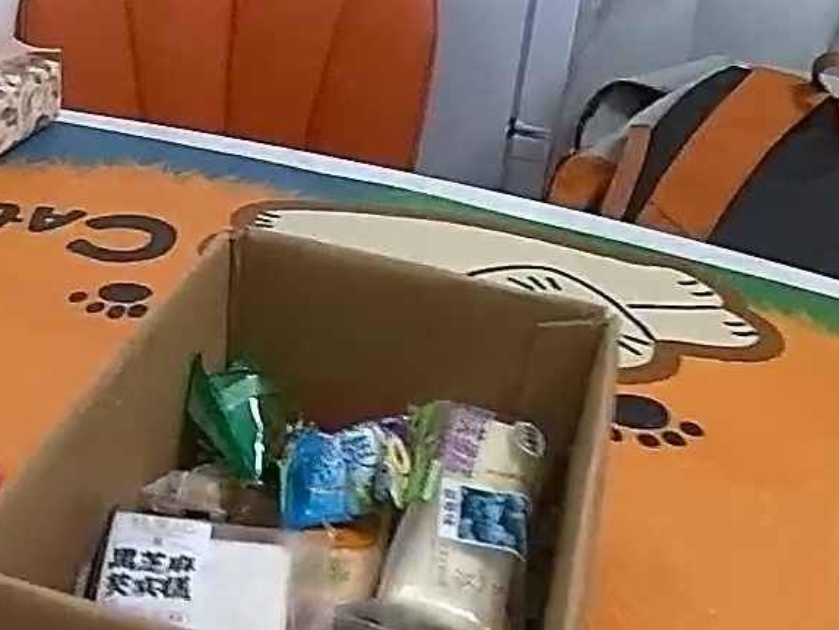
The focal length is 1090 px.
Along the image's vertical axis, the small blue wrapper at pixel x=332, y=464 is displaced from the cardboard box at pixel x=312, y=585 in this direction: up.
Left/right direction to push the blue label to the small blue wrapper at pixel x=332, y=464: left.
Left/right direction to push the blue label to the cardboard box at pixel x=312, y=585: left.
In image terms, the vertical direction the green wrapper at pixel x=234, y=410 must move to reach the blue label is down.
Since the green wrapper at pixel x=234, y=410 won't move, the blue label must go to the left in the image to meet it.
